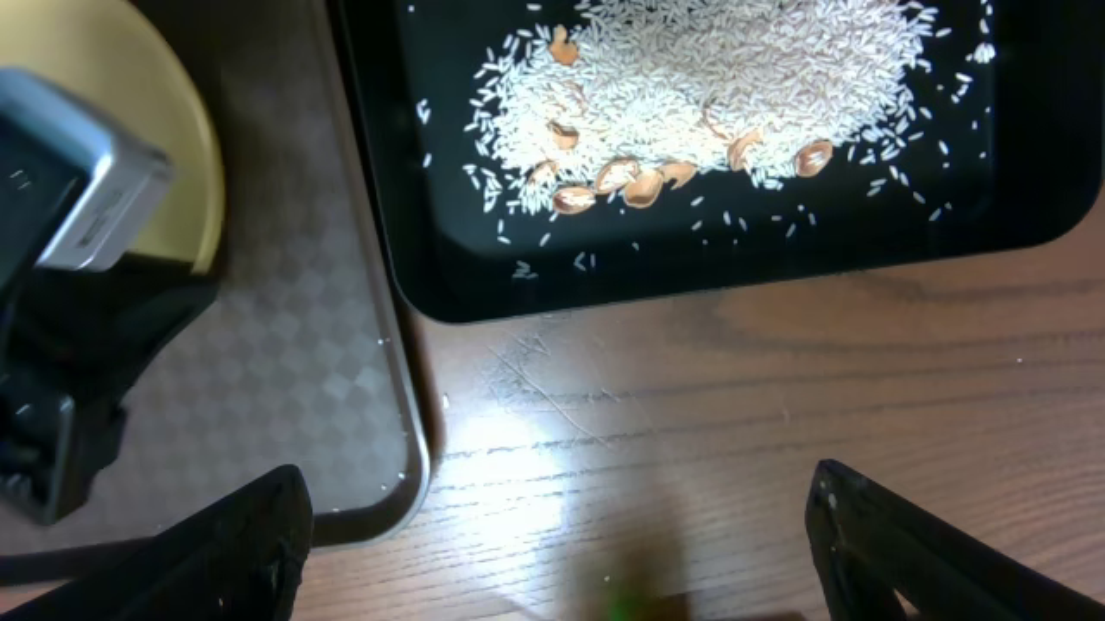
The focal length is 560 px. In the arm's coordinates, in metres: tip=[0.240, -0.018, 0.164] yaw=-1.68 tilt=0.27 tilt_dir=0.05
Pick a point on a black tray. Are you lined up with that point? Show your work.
Black tray: pixel (1022, 192)
Where the gripper would land: (566, 321)
Offset right in the picture: about 0.198 m
Offset up in the picture: about 0.062 m
Picture right, in the arm's axes = (cos(yaw), sin(yaw)) = (cos(-1.68), sin(-1.68)) = (-0.109, -0.994)
Picture up, in the arm's axes = (-sin(yaw), cos(yaw)) = (0.994, -0.109)
Move = offset right * picture right + offset up * picture up = 0.198 * (-0.109, -0.994) + 0.062 * (0.994, -0.109) = (0.040, -0.204) m
Target = tip + move = (0.240, -0.018) + (0.040, -0.204) = (0.280, -0.222) m
Length of the move = sqrt(0.040^2 + (-0.204)^2) = 0.208 m
Lined up (within 0.02 m)? 0.208 >= 0.02, so no
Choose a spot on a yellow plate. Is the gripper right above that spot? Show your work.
Yellow plate: pixel (87, 42)
Where the gripper would land: (566, 321)
Offset right in the picture: about -0.217 m
Offset up in the picture: about 0.129 m
Picture right, in the arm's axes = (cos(yaw), sin(yaw)) = (cos(-1.68), sin(-1.68)) = (-0.109, -0.994)
Picture up, in the arm's axes = (-sin(yaw), cos(yaw)) = (0.994, -0.109)
Move = offset right * picture right + offset up * picture up = -0.217 * (-0.109, -0.994) + 0.129 * (0.994, -0.109) = (0.152, 0.202) m
Target = tip + move = (0.240, -0.018) + (0.152, 0.202) = (0.392, 0.184) m
Length of the move = sqrt(0.152^2 + 0.202^2) = 0.253 m
Lined up (within 0.02 m)? 0.253 >= 0.02, so no
